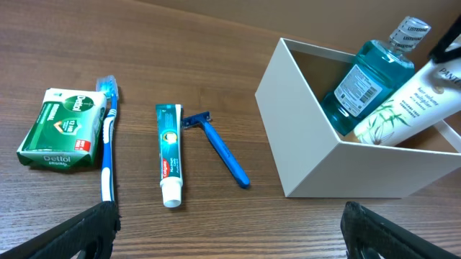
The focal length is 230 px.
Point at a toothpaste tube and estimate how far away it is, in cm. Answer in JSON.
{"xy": [168, 111], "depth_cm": 28.9}
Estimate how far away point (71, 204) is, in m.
0.20
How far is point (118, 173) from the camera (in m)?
0.23
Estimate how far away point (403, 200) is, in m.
0.32
